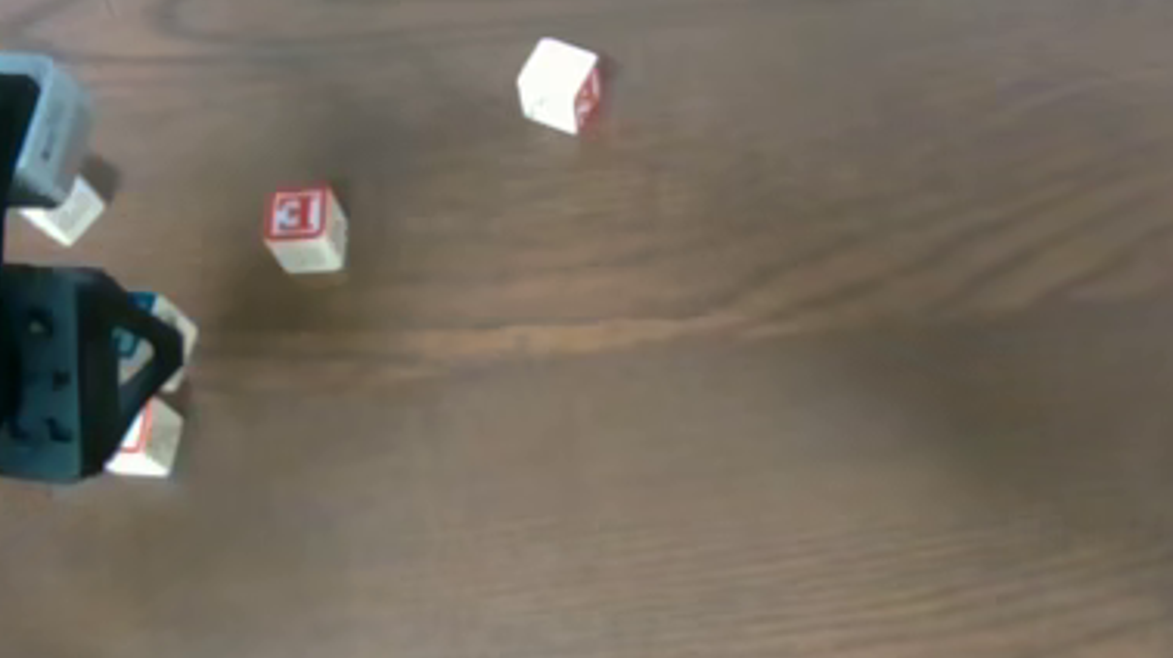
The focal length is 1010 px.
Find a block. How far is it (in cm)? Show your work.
Pixel: (560, 88)
Edge pixels: (523, 71), (601, 101)
Apparent span = sqrt((601 - 523)^2 + (101 - 71)^2) = 84 px
Actual span: about 4.4 cm
Depth = focal length * actual span / apparent span = 1010 * 4.4 / 84 = 52.9 cm
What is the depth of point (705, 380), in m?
0.47
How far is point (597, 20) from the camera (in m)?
0.54
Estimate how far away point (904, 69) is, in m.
0.52
